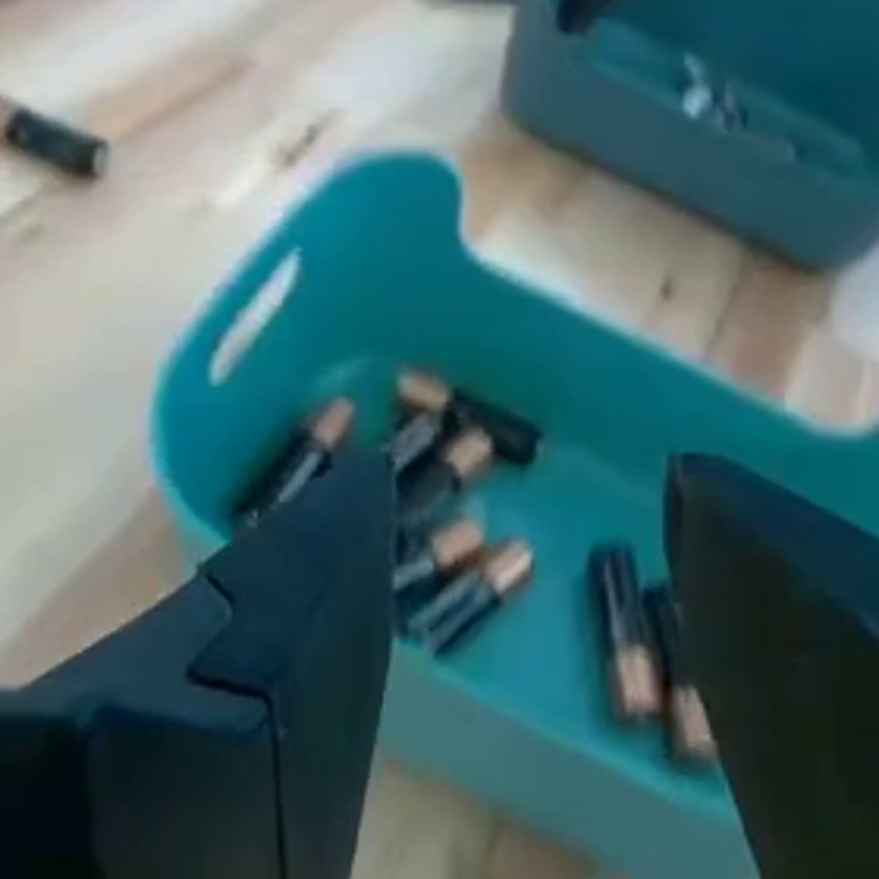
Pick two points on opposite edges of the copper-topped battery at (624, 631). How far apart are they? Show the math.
Physical size ≈ 5.0 cm
Edge pixels: (610, 543), (639, 720)
Size in the image = sqrt((639 - 610)^2 + (720 - 543)^2) = 179 px
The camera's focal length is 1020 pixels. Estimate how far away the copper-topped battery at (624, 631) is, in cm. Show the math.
Distance = focal length * physical size / size in the image = 1020 * 5.0 / 179 = 28.5 cm
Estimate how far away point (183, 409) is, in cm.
22.8
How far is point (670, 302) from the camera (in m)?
0.402
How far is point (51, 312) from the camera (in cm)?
31.6
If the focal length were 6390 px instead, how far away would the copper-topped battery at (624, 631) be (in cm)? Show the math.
Distance = focal length * physical size / size in the image = 6390 * 5.0 / 179 = 178.5 cm
